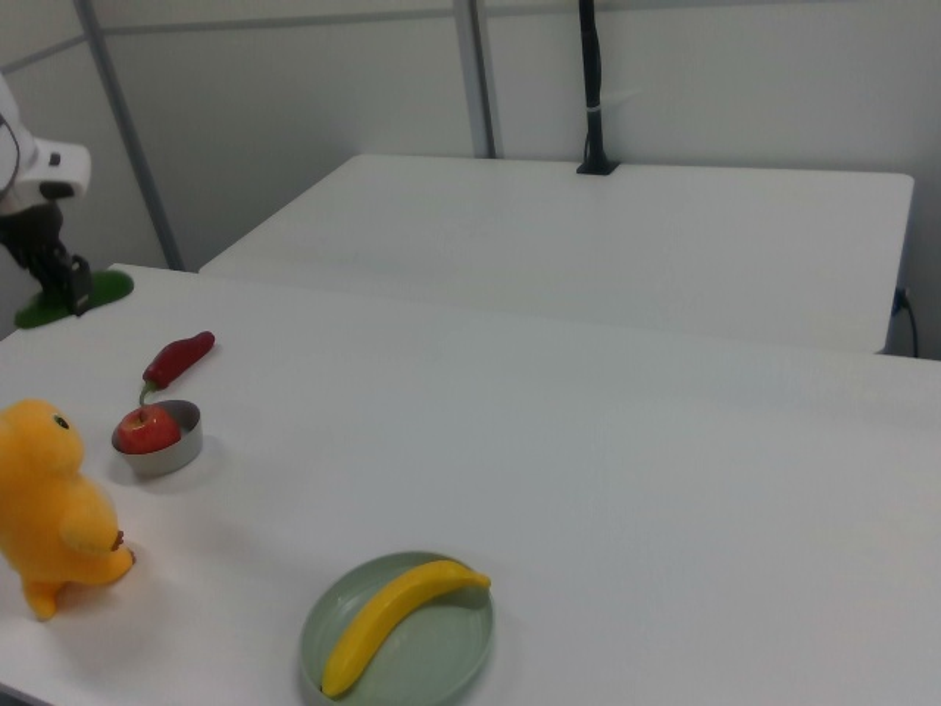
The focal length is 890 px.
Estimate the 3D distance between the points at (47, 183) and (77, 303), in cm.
18.5
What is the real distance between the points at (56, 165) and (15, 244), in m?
0.11
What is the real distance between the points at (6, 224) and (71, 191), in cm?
8.2
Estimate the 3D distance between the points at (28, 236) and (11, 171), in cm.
13.3
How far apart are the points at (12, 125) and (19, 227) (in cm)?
12.0
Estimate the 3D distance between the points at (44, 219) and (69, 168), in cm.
7.3
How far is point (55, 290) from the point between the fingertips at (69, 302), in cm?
2.4
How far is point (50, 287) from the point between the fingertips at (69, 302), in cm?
2.8
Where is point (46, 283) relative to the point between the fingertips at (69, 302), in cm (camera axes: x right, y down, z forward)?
-2.3, -2.3, -1.4
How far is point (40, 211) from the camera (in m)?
0.97
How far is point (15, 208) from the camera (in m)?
0.94
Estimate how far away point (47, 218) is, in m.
0.99
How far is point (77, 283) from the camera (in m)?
1.03
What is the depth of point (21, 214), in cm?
96.3
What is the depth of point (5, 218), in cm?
95.9
